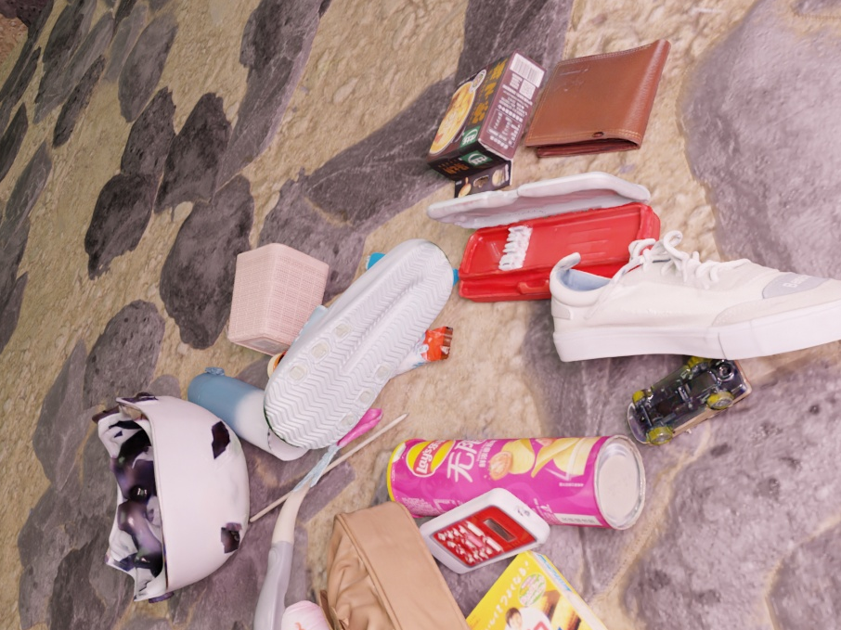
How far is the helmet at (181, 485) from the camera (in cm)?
96.3
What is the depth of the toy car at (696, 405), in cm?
62.3
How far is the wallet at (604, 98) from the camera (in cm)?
79.6
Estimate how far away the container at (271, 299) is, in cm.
103.0
